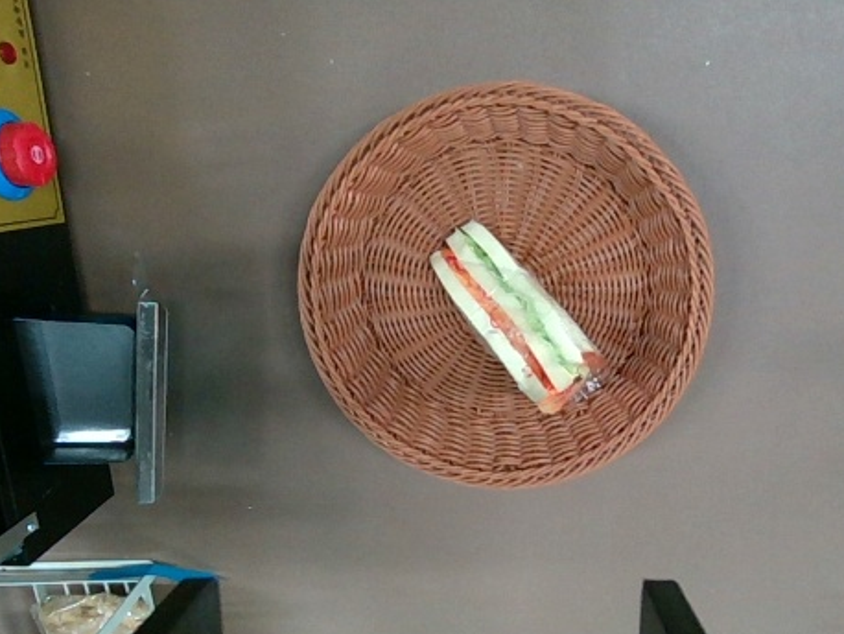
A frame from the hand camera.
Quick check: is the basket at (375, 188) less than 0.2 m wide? No
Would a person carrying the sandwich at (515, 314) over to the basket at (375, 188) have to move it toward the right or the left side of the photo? Left
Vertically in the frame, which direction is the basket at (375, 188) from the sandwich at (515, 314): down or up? Up
